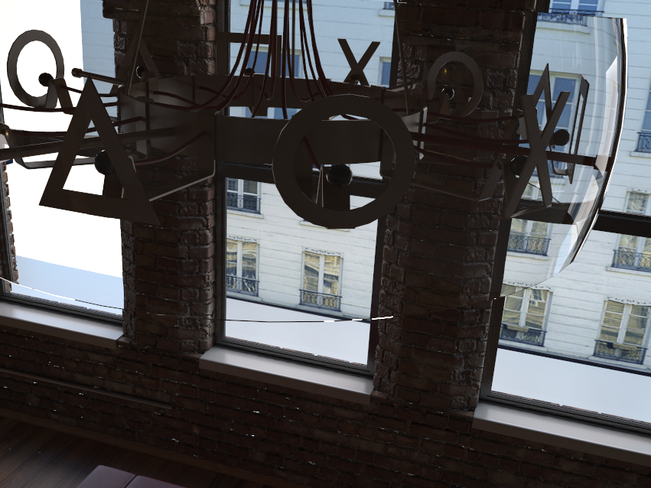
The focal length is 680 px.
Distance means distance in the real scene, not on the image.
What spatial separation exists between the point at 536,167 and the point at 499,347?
2.91m

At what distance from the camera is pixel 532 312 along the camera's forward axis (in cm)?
320

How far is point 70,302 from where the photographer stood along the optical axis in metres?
4.07

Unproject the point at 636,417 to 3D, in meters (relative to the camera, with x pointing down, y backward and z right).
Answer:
(0.83, -3.20, 1.48)

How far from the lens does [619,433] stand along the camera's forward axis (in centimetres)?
320

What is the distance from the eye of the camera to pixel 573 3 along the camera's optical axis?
9.05 ft

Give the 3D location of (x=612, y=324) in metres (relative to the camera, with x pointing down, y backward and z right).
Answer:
(0.37, -3.10, 1.33)

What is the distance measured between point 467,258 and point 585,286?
2770 mm

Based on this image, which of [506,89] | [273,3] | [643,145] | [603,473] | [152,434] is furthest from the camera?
[152,434]

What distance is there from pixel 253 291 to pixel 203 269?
4 cm

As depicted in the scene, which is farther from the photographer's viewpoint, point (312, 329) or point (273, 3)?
point (312, 329)

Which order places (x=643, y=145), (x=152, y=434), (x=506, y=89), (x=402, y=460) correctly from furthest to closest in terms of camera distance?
(x=152, y=434), (x=402, y=460), (x=643, y=145), (x=506, y=89)

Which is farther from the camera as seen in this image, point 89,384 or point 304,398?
point 89,384

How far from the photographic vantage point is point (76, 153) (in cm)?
48

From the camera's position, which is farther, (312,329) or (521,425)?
(312,329)

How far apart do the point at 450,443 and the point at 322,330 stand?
0.86 meters

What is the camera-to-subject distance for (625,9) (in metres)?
2.71

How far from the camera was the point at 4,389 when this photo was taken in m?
4.21

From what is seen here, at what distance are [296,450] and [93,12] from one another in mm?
3455

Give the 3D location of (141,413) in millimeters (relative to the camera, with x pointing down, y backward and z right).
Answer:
(968, -3932, -1053)

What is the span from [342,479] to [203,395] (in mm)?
879

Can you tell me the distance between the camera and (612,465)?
313 cm

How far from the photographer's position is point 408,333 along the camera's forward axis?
10.7 ft
